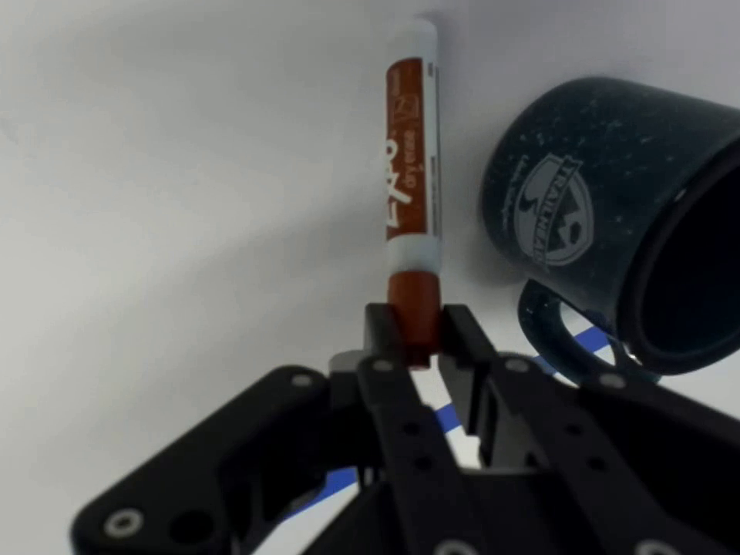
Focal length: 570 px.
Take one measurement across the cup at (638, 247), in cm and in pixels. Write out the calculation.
True size ≈ 9.6 cm
Opposite edges: (619, 342), (671, 93)
Apparent size = √((671 - 619)² + (342 - 93)²) = 254 px
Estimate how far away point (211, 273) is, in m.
0.236
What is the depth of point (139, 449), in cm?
26.8
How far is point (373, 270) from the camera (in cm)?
26.5
